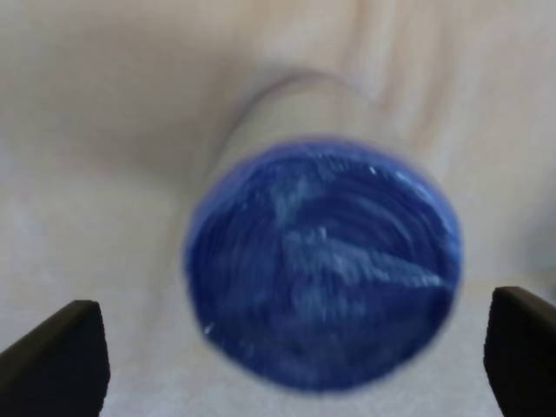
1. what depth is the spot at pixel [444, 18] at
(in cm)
about 20.8 centimeters
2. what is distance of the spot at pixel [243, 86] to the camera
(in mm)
about 216 millimeters
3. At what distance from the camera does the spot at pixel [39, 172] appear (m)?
about 0.227 meters
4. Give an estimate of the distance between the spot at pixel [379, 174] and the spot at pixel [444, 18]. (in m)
about 0.125 meters
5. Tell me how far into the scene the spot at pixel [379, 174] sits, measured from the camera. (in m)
about 0.112 meters
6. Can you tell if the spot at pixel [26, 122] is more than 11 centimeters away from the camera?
yes
